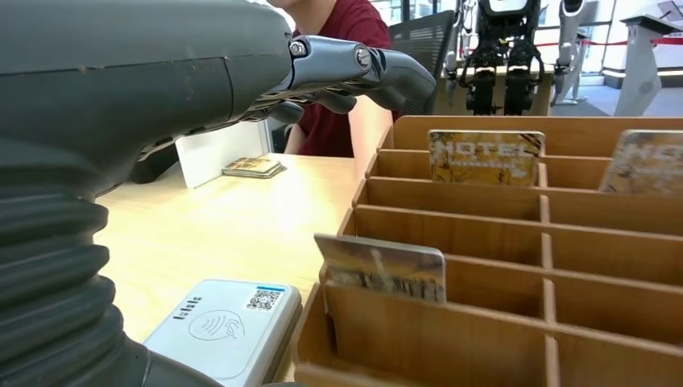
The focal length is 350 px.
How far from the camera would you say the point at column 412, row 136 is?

about 22.6 cm

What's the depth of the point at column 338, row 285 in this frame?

about 15.2 cm

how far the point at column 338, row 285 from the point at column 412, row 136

about 11.6 cm

